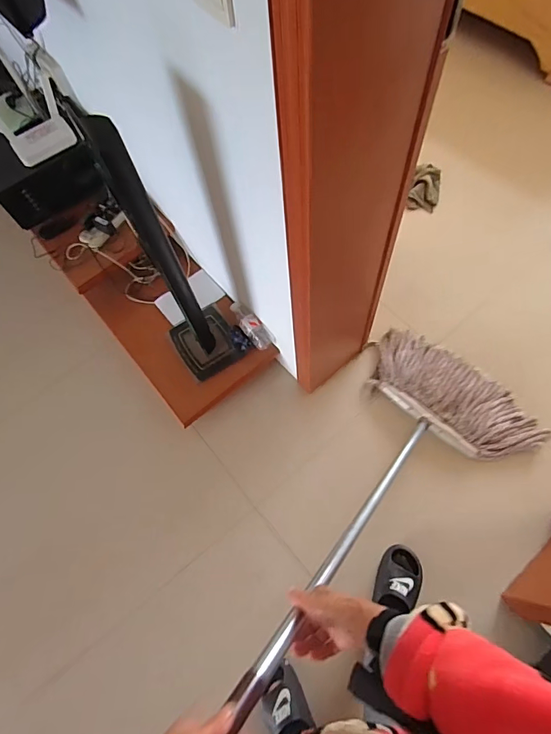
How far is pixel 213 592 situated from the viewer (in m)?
1.423

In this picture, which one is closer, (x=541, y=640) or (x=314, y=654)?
(x=314, y=654)

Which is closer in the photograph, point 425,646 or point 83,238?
point 425,646

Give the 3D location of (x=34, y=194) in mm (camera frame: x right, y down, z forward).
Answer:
(-872, -624, 1528)

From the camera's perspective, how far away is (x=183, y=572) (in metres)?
1.466

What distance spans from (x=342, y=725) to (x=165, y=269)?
2.856 ft

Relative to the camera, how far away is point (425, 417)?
1.434m

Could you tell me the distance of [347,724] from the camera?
1.673ft

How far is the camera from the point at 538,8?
1.987 metres

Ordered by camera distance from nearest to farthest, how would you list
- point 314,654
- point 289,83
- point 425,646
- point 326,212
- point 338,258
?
point 425,646 → point 289,83 → point 314,654 → point 326,212 → point 338,258

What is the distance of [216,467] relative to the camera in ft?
4.916

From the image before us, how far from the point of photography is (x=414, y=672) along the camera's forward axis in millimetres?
376

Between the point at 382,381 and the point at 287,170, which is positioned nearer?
the point at 287,170

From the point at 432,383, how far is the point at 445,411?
0.106m

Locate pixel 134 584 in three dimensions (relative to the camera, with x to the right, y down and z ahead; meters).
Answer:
(-0.495, 0.762, 1.480)

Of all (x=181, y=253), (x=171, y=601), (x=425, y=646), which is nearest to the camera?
(x=425, y=646)

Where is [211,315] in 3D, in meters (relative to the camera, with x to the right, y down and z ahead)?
(-0.235, -0.187, 1.542)

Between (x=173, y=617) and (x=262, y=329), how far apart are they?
1.021 meters

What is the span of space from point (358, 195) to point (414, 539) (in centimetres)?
123.1

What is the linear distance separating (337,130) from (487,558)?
57.22 inches

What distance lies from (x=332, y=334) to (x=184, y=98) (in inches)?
27.60

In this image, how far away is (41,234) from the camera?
1590 mm

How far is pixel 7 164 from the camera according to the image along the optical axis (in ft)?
4.863
